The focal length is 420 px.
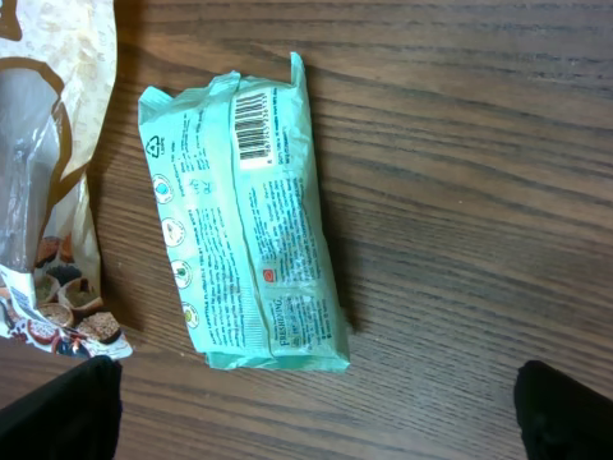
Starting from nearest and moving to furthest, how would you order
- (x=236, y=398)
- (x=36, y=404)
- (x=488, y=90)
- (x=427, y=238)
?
(x=36, y=404)
(x=488, y=90)
(x=427, y=238)
(x=236, y=398)

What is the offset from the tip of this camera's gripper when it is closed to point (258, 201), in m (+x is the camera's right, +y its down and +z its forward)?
(-0.023, -0.045, 0.064)

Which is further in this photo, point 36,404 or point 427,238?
point 427,238

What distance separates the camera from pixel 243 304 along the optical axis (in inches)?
6.98

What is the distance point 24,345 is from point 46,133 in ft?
0.545

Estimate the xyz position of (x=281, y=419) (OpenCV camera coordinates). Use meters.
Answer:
(-0.013, 0.100, 0.218)

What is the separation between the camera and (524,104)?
0.463ft

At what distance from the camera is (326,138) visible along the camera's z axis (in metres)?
0.170

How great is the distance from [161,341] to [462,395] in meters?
0.160

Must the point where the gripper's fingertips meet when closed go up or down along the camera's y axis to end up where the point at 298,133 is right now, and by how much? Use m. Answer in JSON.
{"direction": "up", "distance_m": 0.070}

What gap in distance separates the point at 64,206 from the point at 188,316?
83 mm

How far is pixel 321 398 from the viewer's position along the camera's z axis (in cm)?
20.6

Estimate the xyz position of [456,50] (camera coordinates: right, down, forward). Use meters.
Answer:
(0.054, -0.064, 0.145)

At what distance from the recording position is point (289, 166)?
0.501ft

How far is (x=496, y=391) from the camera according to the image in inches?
6.79

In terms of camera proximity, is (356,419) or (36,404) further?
(356,419)

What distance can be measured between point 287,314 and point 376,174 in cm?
6.7

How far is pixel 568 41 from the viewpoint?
0.132 m

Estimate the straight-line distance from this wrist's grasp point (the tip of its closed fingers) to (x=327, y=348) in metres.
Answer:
0.074

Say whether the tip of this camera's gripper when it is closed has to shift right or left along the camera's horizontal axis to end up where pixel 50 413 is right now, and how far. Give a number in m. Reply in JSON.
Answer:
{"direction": "left", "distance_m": 0.049}

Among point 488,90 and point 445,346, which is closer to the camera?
point 488,90

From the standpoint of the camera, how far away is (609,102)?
0.132 meters

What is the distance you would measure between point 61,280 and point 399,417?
0.177 m

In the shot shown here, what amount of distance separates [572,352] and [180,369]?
0.194 m

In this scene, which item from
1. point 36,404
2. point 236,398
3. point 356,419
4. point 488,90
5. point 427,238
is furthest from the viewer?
point 236,398

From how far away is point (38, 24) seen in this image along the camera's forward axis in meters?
0.176

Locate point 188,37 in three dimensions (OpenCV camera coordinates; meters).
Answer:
(-0.051, -0.083, 0.180)
